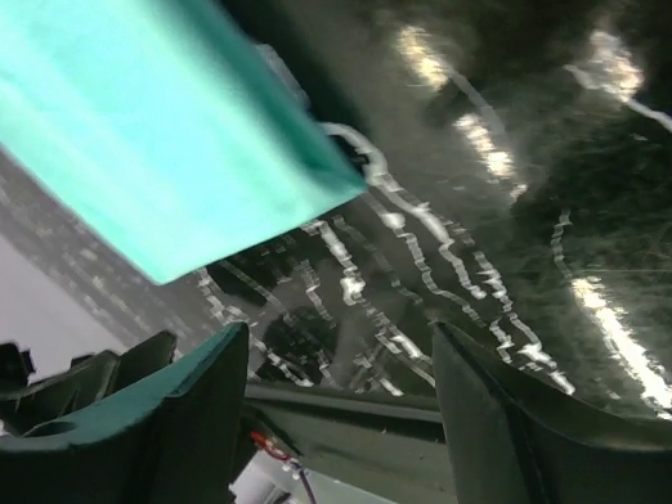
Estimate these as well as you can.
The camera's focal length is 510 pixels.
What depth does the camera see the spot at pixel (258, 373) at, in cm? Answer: 42.2 centimeters
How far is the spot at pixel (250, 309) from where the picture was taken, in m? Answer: 0.320 meters
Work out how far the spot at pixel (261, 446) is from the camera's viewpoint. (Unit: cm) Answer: 57.3 centimeters
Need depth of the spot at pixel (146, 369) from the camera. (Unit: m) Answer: 0.393 meters
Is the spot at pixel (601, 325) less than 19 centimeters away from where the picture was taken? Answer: yes
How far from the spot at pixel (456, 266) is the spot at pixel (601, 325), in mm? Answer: 48 millimeters
